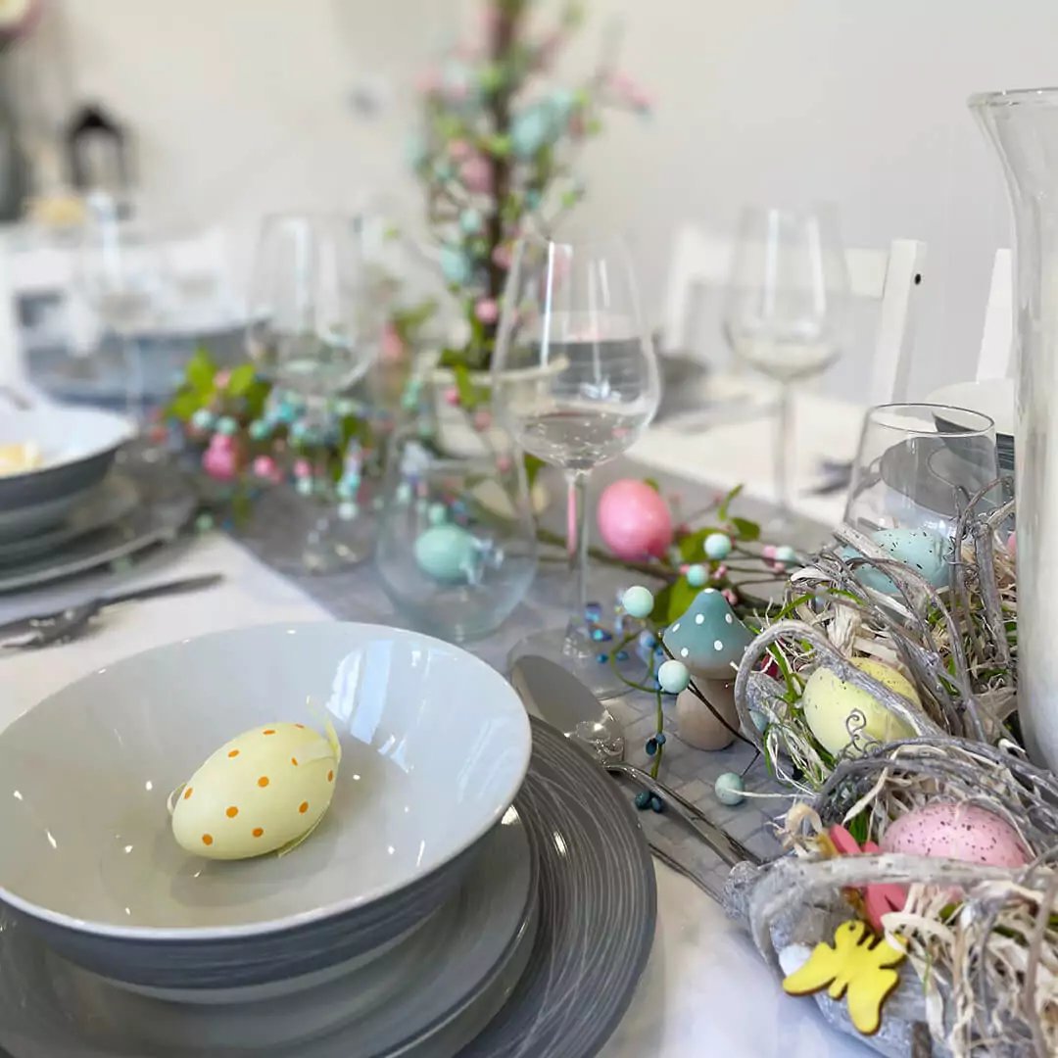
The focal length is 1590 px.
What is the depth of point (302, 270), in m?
0.90
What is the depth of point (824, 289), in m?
0.91
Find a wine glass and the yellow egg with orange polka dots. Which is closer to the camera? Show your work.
Wine glass: at (574, 395), depth ≈ 72.3 cm
Yellow egg with orange polka dots: at (259, 792), depth ≈ 53.7 cm
Depths: 53.7 < 72.3
Closer: yellow egg with orange polka dots
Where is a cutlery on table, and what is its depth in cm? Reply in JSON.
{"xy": [608, 742], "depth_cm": 61.2}
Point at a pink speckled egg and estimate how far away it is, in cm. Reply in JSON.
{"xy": [956, 836], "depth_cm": 48.0}
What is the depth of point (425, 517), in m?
0.77
